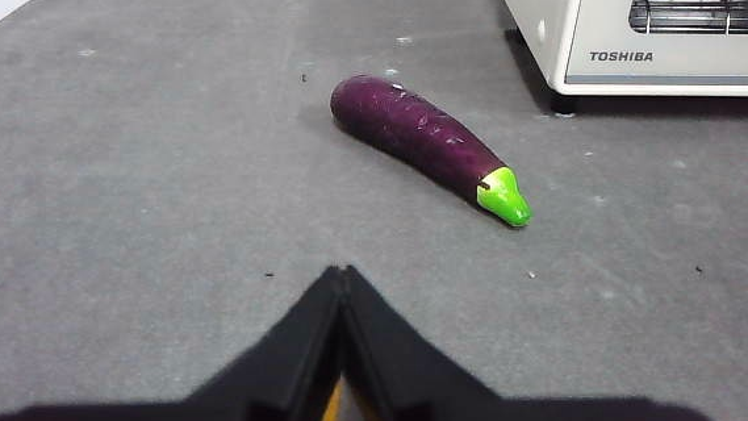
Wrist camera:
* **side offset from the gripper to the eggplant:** 5.3 cm right
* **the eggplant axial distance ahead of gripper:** 23.5 cm
